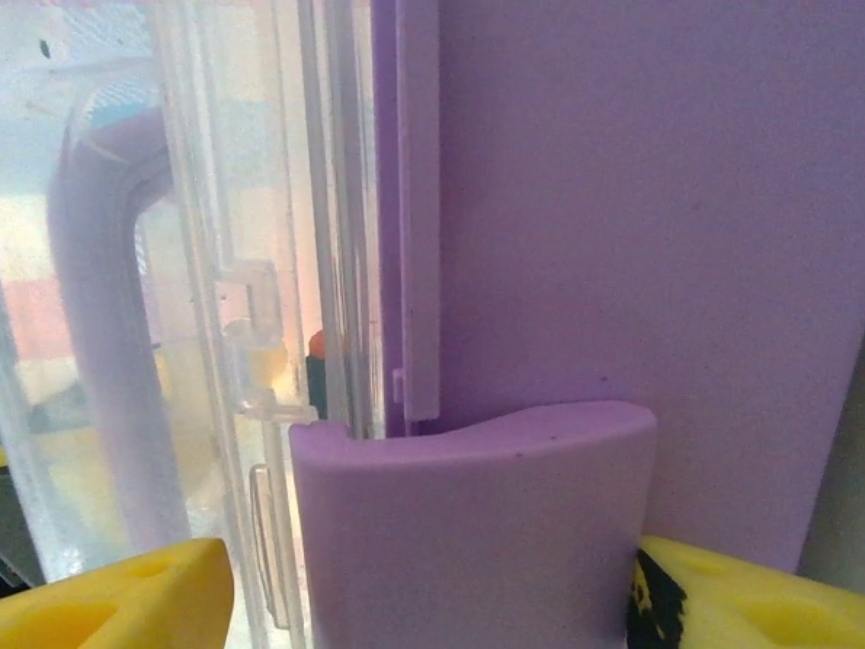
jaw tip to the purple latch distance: 1.9 centimeters.
